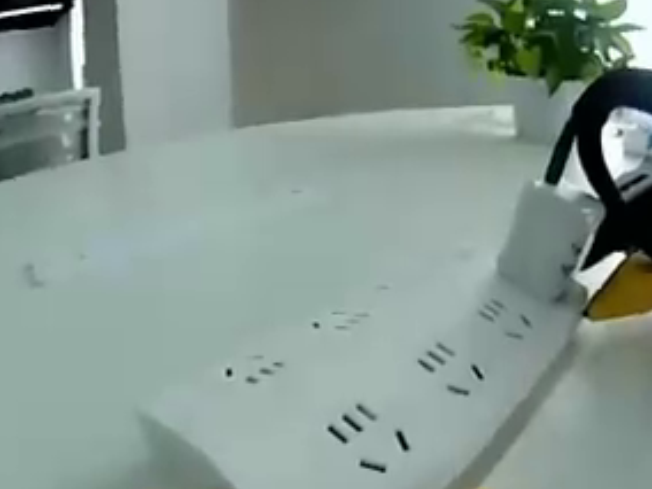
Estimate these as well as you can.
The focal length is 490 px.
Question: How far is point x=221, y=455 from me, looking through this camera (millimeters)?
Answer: about 119 millimeters

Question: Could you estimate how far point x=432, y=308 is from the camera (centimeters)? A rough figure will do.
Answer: about 19 centimeters

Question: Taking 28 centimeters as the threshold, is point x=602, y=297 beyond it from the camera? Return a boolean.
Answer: false

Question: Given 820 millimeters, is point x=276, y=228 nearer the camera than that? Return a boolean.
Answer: true

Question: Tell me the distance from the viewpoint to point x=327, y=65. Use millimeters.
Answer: about 3153 millimeters

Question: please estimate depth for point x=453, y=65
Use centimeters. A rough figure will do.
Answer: about 250 centimeters

